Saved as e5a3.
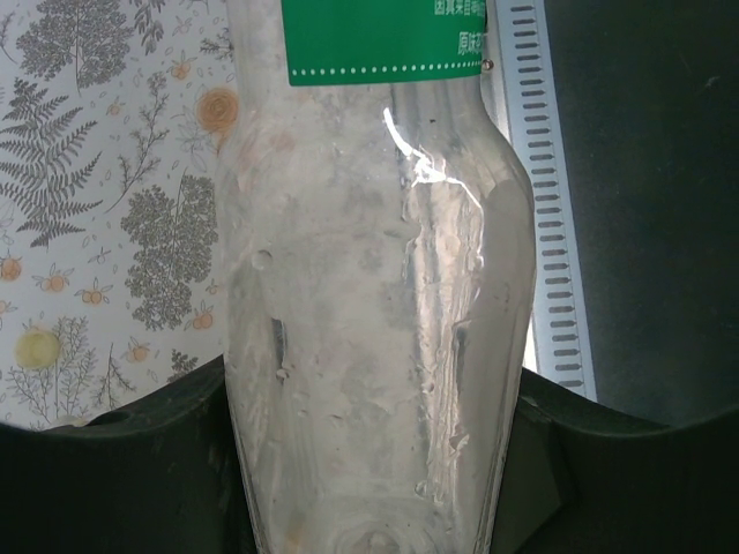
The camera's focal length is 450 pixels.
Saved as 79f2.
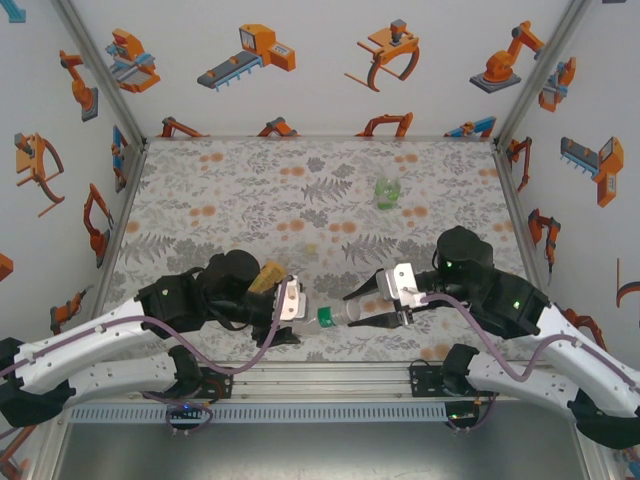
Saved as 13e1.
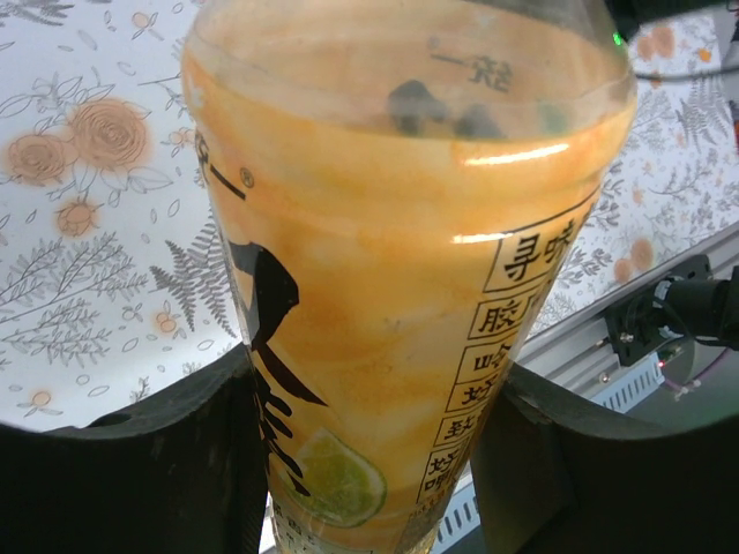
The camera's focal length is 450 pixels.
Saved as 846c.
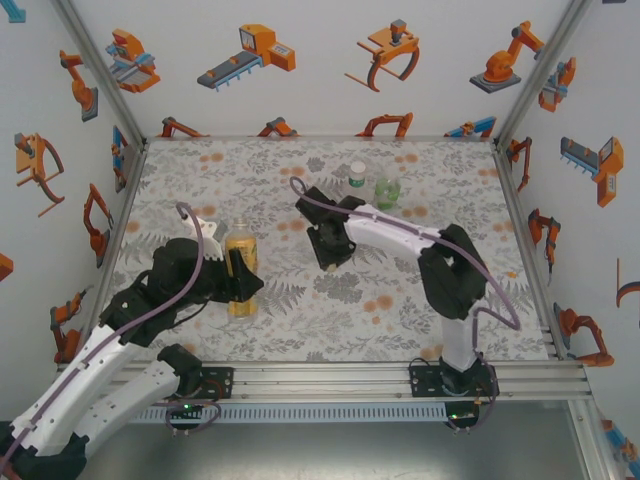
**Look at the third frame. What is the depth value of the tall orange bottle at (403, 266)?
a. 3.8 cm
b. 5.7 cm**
b

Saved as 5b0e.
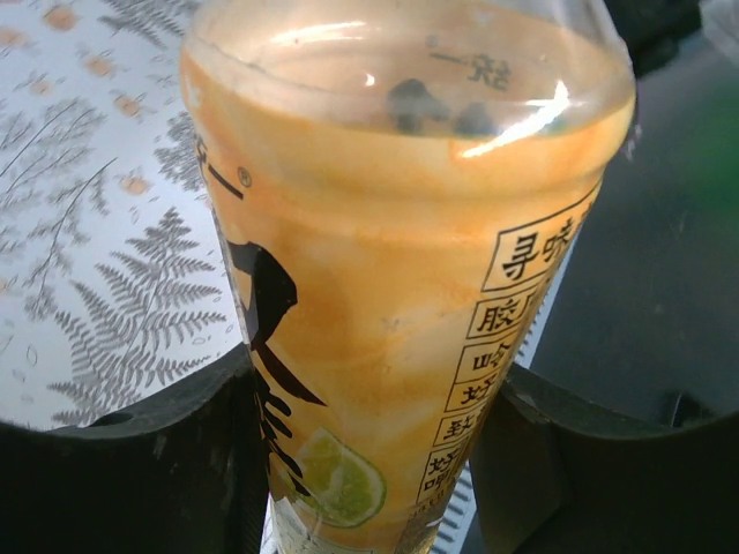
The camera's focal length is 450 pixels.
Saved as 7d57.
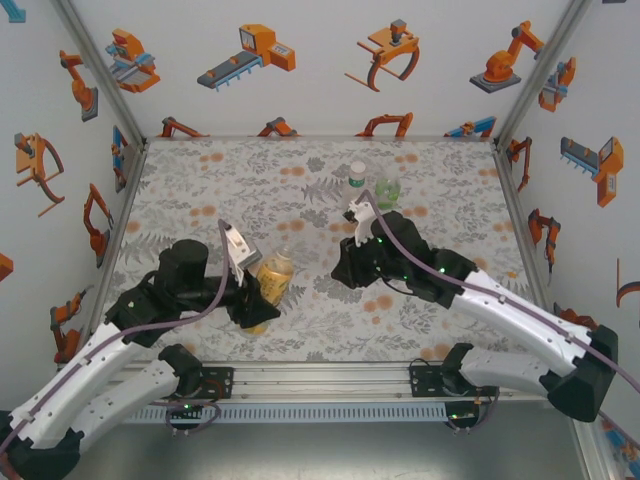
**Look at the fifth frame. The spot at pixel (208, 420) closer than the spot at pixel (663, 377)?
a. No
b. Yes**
b

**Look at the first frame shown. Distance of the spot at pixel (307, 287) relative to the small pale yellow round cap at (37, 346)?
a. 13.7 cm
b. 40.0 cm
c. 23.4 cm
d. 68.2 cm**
b

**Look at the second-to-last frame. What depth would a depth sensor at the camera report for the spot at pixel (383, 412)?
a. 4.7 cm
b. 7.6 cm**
b

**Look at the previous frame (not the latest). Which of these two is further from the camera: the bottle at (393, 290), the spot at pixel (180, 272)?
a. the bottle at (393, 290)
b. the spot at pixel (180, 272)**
b

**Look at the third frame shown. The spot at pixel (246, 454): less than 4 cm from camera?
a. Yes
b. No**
b

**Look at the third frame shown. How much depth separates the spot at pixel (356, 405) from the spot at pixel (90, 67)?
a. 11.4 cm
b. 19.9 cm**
b

